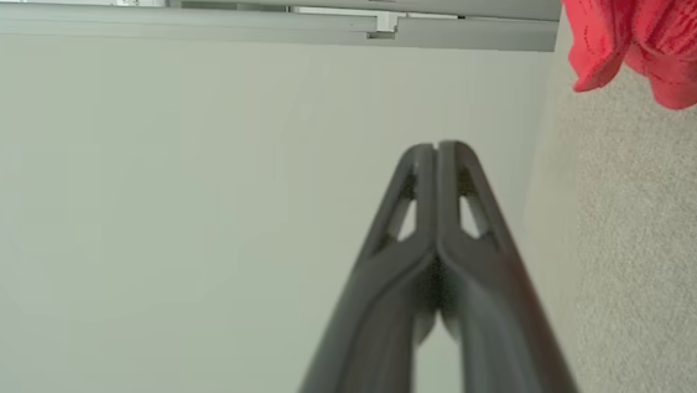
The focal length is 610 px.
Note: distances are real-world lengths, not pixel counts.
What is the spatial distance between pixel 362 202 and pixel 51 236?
43.9 centimetres

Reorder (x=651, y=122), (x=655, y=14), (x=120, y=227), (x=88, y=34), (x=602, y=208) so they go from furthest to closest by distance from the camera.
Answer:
(x=120, y=227) → (x=88, y=34) → (x=602, y=208) → (x=651, y=122) → (x=655, y=14)

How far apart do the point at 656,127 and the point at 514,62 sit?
1.773ft

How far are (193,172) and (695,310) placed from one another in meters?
0.723

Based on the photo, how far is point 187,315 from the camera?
100.1cm

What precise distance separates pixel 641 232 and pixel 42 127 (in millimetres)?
772

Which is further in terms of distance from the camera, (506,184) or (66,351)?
(66,351)

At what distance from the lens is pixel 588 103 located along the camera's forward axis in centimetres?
30.1

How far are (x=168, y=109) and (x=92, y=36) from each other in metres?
0.124

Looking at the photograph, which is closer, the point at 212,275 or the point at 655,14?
the point at 655,14

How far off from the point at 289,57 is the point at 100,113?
0.830 feet

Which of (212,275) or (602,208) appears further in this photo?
(212,275)

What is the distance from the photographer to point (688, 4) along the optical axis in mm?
136

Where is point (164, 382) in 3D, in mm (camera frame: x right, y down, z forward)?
(-297, 300, 1087)

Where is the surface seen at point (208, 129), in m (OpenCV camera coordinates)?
(-0.180, -0.088, 0.814)

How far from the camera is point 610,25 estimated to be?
0.487 feet

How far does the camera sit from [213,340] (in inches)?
40.65

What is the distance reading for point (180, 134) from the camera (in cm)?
82.0

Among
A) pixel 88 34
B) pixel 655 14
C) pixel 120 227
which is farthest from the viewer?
pixel 120 227

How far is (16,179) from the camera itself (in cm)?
86.6

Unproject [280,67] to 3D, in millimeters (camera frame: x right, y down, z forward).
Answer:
(-84, -160, 760)

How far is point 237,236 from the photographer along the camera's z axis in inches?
35.88

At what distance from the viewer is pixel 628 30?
14.9cm
